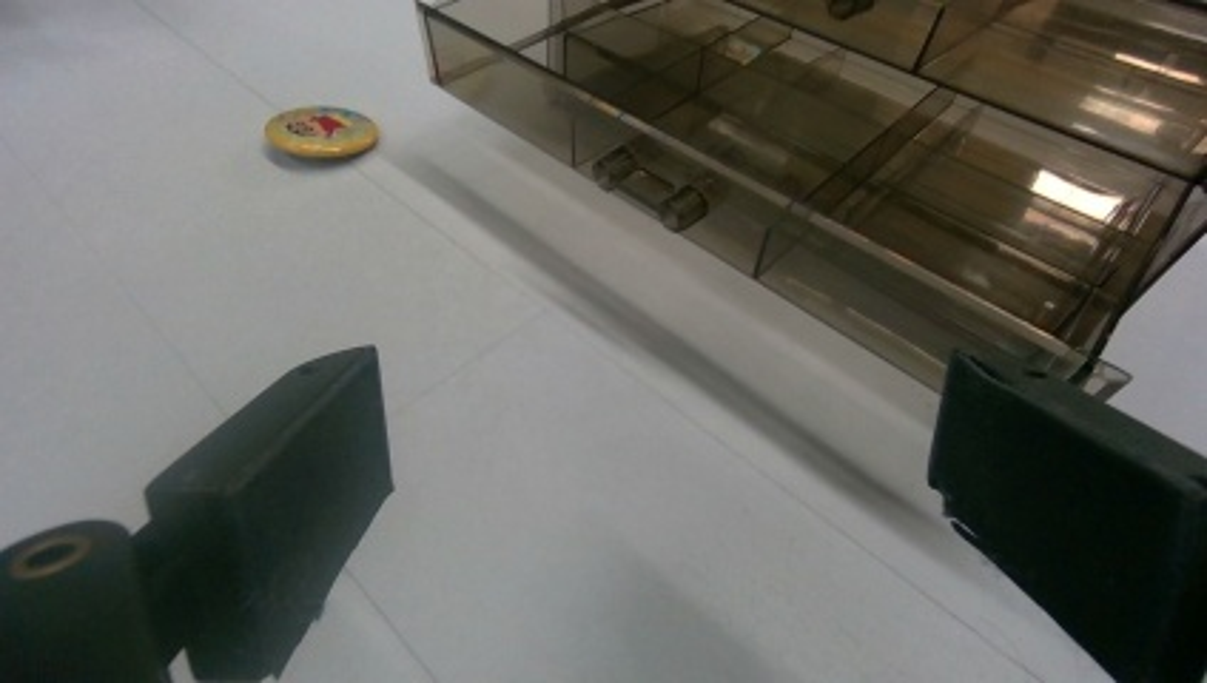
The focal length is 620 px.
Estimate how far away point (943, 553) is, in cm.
16.1
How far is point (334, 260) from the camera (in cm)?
21.6
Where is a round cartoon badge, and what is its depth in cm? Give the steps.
Location: (317, 132)
Edges: (266, 132), (377, 132)
Size in the image = 377 - 266 = 111 px
Real size: about 4.3 cm
Distance = focal length * real size / size in the image = 620 * 4.3 / 111 = 24.0 cm
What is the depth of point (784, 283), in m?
0.169
